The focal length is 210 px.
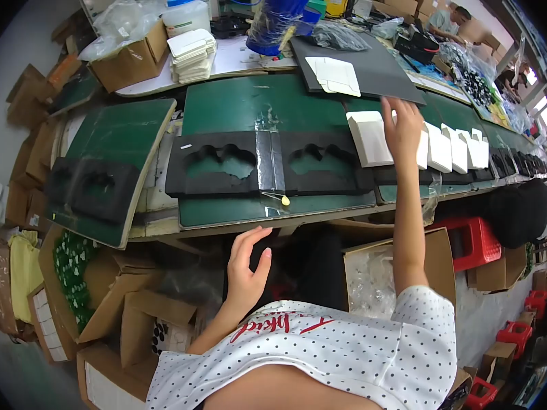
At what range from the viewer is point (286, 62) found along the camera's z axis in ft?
1.678

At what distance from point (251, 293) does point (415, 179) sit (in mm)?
312

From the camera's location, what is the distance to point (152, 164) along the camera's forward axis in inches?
19.85

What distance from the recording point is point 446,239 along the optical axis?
0.686m

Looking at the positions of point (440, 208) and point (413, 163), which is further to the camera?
point (440, 208)

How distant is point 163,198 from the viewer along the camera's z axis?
47.8 cm

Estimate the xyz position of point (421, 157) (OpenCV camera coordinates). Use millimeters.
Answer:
(333, -110, 378)

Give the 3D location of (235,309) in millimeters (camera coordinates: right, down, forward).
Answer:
(-54, 151, 273)

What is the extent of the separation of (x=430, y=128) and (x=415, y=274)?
0.351 m

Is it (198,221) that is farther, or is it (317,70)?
(317,70)

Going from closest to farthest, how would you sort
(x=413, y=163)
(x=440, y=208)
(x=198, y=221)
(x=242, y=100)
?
1. (x=413, y=163)
2. (x=198, y=221)
3. (x=242, y=100)
4. (x=440, y=208)

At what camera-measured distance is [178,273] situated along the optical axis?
1.017 metres

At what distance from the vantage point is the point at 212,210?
1.212 feet

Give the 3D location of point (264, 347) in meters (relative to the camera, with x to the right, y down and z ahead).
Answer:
(-0.010, 0.175, 0.216)

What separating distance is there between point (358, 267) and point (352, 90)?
84.1 centimetres

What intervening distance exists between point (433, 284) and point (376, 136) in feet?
2.559

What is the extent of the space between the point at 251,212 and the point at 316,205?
121mm

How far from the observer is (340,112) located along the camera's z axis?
1.518ft

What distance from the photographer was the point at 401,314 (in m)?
0.233

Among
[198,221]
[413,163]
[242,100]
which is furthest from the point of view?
[242,100]

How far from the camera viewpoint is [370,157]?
1.175 ft

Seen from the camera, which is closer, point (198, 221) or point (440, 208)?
point (198, 221)

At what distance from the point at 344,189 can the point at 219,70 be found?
473mm
